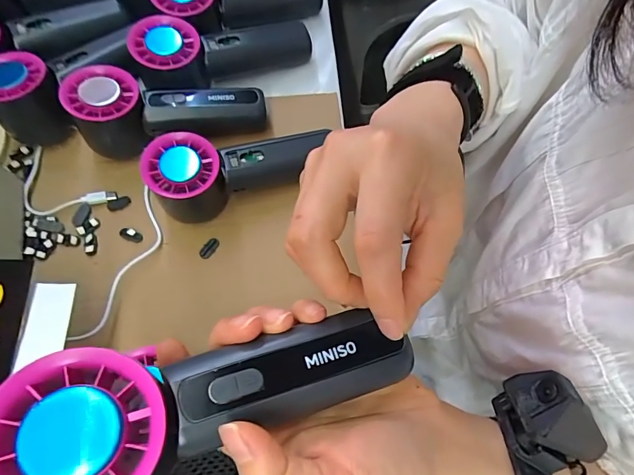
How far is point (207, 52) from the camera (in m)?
0.362
